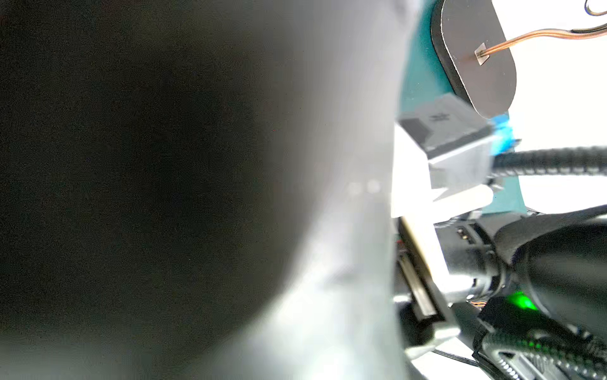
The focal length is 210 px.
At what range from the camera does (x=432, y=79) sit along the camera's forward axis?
0.34 metres

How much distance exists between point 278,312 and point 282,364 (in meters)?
0.01

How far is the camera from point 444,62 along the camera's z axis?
1.112ft

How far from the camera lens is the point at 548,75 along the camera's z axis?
40.4 centimetres

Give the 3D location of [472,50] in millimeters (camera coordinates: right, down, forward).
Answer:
(279, -208, 345)

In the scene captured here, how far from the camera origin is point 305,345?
0.06 meters

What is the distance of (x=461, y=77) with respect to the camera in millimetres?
346

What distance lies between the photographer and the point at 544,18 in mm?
391

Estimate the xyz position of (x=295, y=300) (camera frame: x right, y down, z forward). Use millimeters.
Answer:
(-2, 30, 60)

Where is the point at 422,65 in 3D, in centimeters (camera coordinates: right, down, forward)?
(18.7, -17.5, 32.8)

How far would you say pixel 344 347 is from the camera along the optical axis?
67 mm

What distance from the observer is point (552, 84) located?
0.41 metres

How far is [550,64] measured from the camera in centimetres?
40.1
